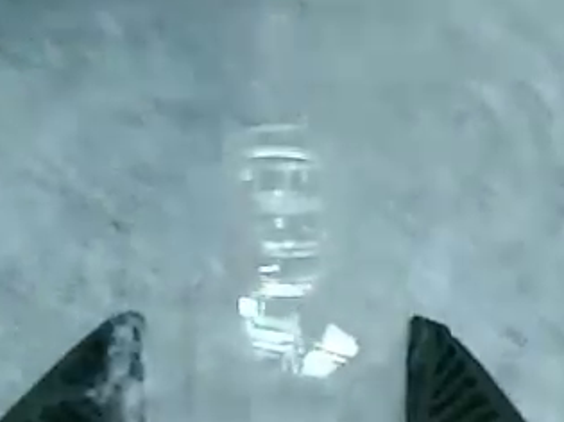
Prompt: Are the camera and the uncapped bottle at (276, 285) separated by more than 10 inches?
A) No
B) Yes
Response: A

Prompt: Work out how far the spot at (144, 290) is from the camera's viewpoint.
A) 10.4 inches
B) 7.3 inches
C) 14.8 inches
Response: B

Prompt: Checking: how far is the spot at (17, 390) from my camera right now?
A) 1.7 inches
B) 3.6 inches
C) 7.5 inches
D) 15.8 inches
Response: C

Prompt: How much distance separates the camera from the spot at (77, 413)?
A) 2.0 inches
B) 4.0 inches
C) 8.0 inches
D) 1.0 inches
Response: B

